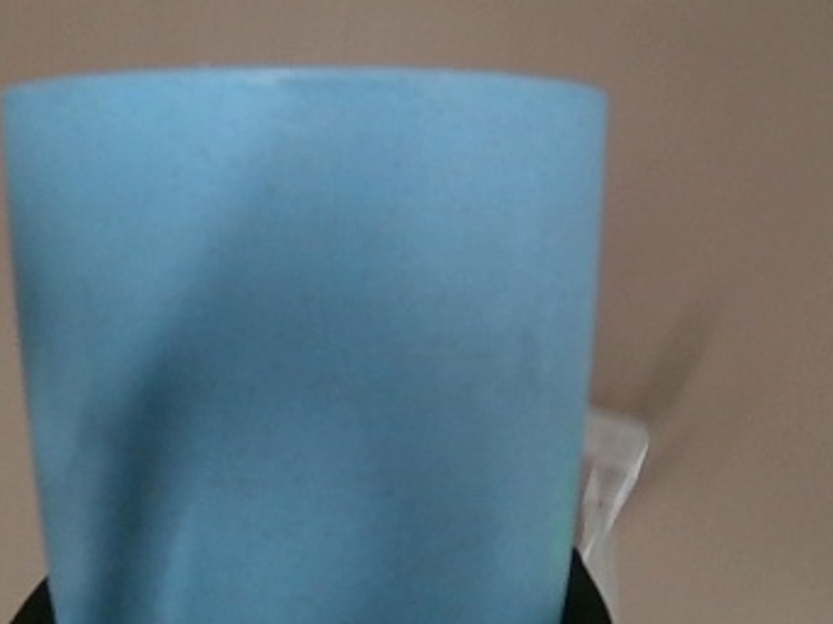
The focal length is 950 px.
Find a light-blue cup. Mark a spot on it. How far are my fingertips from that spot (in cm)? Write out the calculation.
Where the fingertips would meet: pixel (323, 621), depth: about 16.4 cm
Light-blue cup: pixel (308, 288), depth: about 9.4 cm
Ahead = object depth - fingertip depth = 9.4 - 16.4 = -7.0 cm
Right of the fingertips: about 0.3 cm
Down from the fingertips: about -6.0 cm
Straight-line distance = sqrt(ahead^2 + right^2 + down^2) = sqrt((-7.0)^2 + 0.3^2 + (-6.0)^2) = 9.2 cm
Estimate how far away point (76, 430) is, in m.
0.105
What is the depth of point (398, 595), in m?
0.105
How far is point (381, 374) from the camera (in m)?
0.098
